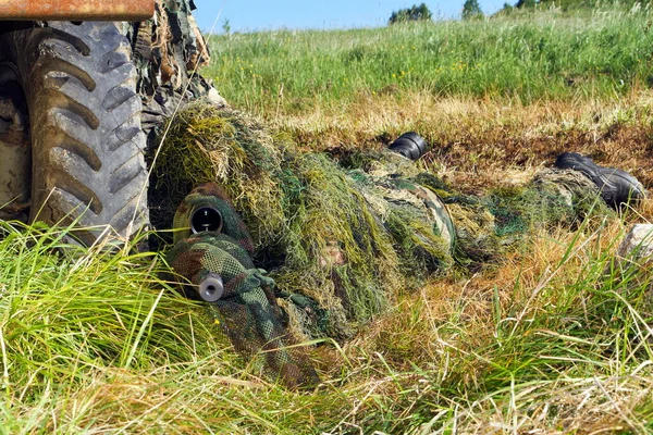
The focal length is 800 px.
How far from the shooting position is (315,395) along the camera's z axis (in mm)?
2639

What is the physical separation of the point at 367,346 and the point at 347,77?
8195 mm

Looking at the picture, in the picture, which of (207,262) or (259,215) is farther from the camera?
(259,215)

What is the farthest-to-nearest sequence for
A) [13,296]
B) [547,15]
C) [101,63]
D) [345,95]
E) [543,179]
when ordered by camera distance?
1. [547,15]
2. [345,95]
3. [543,179]
4. [101,63]
5. [13,296]

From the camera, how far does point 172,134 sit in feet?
11.9

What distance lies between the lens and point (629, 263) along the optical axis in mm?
2891

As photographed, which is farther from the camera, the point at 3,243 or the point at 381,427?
the point at 3,243

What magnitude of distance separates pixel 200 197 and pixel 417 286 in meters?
1.30

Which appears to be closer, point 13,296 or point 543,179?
point 13,296

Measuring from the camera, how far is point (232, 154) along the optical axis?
138 inches

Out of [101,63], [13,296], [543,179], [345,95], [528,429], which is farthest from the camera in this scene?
[345,95]

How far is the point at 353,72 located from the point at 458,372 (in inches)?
371

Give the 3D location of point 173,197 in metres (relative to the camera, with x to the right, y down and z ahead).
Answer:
(-0.70, -0.09, 3.66)

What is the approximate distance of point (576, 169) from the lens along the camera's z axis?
17.1 ft

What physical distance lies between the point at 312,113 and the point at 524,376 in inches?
296

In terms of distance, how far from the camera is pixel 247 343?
9.42 feet

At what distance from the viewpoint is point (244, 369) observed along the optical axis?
9.25 ft

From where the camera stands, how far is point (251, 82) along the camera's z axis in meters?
11.2

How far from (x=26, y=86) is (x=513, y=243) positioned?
104 inches

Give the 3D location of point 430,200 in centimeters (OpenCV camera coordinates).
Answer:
(56, -9, 435)

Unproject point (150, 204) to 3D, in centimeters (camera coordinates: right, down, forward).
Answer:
(-80, -6, 368)

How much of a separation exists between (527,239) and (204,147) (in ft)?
6.42

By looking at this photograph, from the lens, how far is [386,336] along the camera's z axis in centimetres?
343
